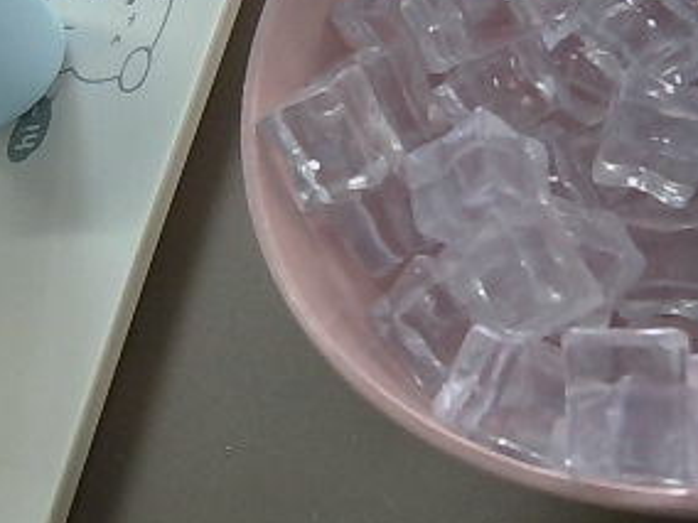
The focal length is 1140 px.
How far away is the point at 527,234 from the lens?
0.227 meters

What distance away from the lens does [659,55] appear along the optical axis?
25.5 cm

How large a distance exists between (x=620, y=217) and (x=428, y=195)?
44 millimetres

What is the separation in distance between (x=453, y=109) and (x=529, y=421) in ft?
0.294

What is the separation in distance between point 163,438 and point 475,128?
0.151m

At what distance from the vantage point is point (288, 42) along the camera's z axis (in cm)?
25.7

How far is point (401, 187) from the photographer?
24.7 cm

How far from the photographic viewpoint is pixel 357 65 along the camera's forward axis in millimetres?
254

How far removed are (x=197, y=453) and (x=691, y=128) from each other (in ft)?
0.550

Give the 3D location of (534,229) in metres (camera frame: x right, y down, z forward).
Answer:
(0.037, -0.006, 0.228)

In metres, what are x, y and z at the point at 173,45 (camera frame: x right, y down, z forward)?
(-0.062, -0.077, 0.409)

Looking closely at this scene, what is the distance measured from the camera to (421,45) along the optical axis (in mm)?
262

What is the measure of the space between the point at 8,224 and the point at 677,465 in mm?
285

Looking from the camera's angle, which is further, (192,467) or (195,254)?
(195,254)

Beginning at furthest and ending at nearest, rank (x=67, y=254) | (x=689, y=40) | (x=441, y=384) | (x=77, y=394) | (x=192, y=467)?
1. (x=67, y=254)
2. (x=77, y=394)
3. (x=192, y=467)
4. (x=689, y=40)
5. (x=441, y=384)

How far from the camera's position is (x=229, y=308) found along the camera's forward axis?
349mm

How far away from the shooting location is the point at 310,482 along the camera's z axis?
0.312 m

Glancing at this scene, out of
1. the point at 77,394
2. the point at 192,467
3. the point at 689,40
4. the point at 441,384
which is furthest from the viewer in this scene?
the point at 77,394

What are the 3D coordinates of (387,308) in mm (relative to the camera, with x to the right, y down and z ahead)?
(8, 10, 241)

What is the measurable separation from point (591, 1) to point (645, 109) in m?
0.030

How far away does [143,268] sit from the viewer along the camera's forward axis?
36.5cm

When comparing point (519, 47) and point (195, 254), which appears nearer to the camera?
point (519, 47)

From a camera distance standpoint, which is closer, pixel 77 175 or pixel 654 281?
pixel 654 281
